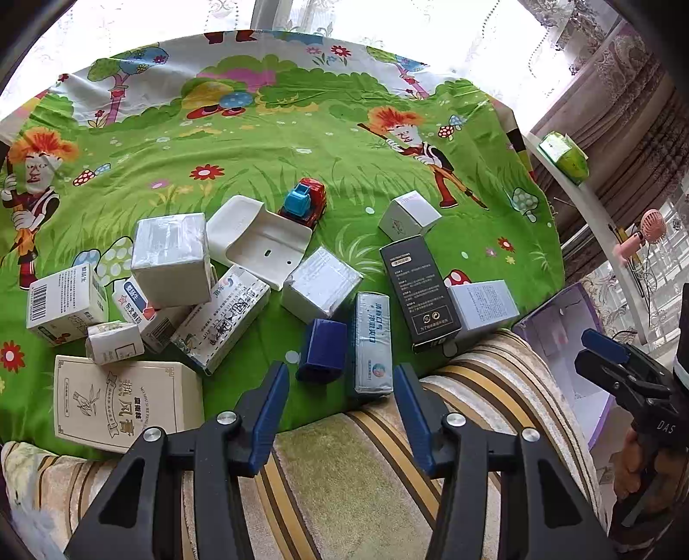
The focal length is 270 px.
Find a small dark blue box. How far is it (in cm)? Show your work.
Position in the image: (323, 356)
Endpoints: (307, 349), (345, 357)
Span in the image = √((345 - 307)² + (357 - 349)²) = 39 px
Real span ≈ 2.2 cm
Depth = focal length · real span / span in the image = 270 · 2.2 / 39 = 15.2 cm
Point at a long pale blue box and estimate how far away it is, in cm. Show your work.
Position in the image: (373, 345)
Endpoints: (370, 292), (373, 397)
Span in the image = √((373 - 370)² + (397 - 292)²) = 105 px
Real span ≈ 7.2 cm
Depth = focal length · real span / span in the image = 270 · 7.2 / 105 = 18.5 cm
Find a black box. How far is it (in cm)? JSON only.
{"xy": [420, 293], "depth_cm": 19.1}
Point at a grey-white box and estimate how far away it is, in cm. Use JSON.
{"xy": [482, 304], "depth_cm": 21.1}
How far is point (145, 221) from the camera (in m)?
0.110
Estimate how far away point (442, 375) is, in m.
0.190
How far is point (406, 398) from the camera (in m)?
0.095
